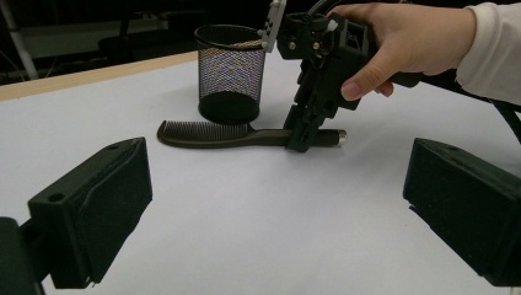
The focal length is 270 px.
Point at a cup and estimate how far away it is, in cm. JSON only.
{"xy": [232, 54], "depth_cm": 28.3}
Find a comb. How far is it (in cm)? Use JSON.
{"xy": [181, 134], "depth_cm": 30.4}
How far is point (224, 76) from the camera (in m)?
0.30
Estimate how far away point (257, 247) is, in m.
0.21
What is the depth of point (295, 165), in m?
0.29
